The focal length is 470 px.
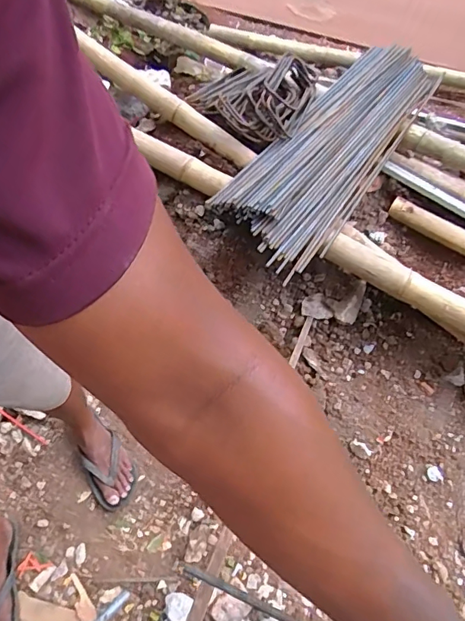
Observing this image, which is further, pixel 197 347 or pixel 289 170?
pixel 289 170

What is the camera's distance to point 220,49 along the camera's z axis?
1445 mm

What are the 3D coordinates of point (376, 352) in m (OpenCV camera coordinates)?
(0.374, 0.110, 1.221)

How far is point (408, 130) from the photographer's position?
1.242 meters

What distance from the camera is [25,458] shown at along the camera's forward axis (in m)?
1.145

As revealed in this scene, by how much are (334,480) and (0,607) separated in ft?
3.177

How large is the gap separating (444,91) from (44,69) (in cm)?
217.0

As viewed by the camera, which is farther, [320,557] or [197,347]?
[320,557]

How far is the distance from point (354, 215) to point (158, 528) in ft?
3.116

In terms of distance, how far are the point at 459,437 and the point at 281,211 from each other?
2.281 feet

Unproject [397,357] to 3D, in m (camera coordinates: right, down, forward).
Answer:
(0.423, 0.119, 1.209)

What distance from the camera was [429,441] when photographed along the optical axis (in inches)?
44.58

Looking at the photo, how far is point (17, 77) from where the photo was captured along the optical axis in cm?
14.9

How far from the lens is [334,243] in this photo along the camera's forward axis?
1.093m

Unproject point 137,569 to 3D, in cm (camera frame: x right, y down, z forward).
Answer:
(-21.1, 57.3, 104.4)

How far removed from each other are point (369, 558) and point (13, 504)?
106.1cm

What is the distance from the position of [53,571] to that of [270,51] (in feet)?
6.453

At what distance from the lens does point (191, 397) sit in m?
0.220

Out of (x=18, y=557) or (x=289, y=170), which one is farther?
(x=289, y=170)

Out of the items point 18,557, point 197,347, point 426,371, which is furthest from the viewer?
point 426,371

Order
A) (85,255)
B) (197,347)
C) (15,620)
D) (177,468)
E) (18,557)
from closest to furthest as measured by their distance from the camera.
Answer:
(85,255) < (197,347) < (177,468) < (15,620) < (18,557)

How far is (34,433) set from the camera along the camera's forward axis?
3.831 ft

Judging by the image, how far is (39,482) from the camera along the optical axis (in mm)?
1117
